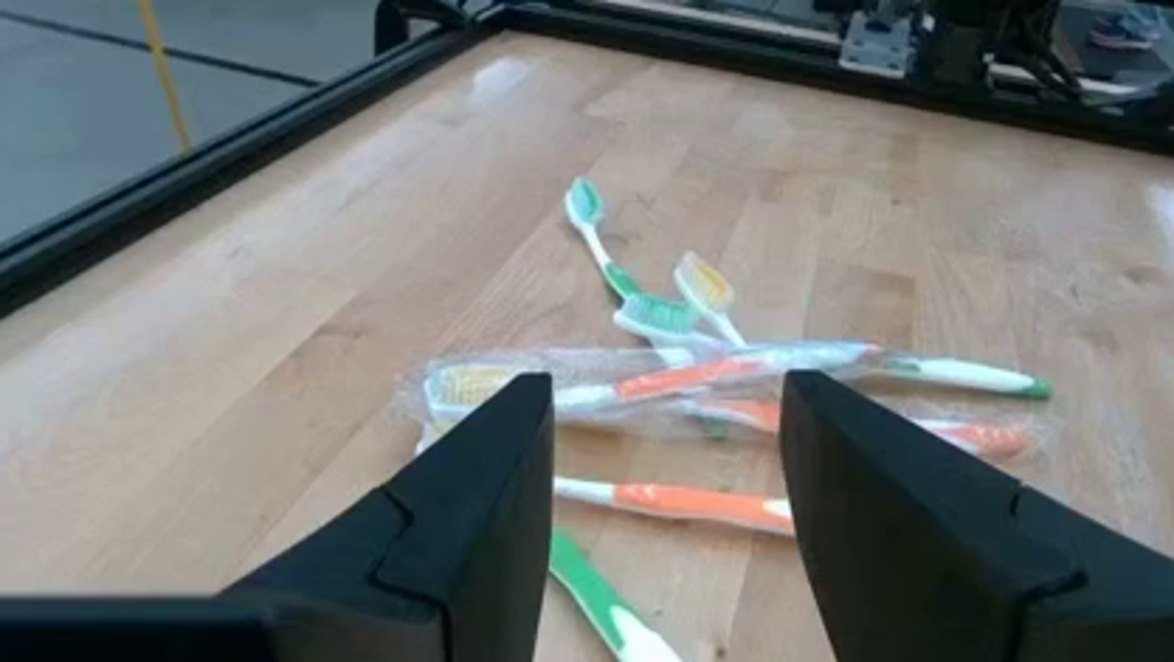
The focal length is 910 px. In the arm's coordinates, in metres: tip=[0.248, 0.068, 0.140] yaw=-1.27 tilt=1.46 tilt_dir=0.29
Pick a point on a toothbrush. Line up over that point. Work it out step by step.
Toothbrush: at (648, 660)
Where the gripper would land: below the picture
Error right in the picture ≈ 0.020 m
Error up in the picture ≈ 0.080 m
Picture right, in the arm's axes = (cos(yaw), sin(yaw)) = (cos(-1.27), sin(-1.27)) = (0.296, -0.955)
Picture up, in the arm's axes = (-sin(yaw), cos(yaw)) = (0.955, 0.296)
Move = error right · picture right + error up · picture up = 0.020 · (0.296, -0.955) + 0.080 · (0.955, 0.296) = (0.082, 0.005) m
Goal = tip + move = (0.248, 0.068) + (0.082, 0.005) = (0.330, 0.073) m
Distance to move = √(0.082² + 0.005²) = 0.082 m
Lined up before moving (within 0.02 m)? 0.082 ≥ 0.02, so no
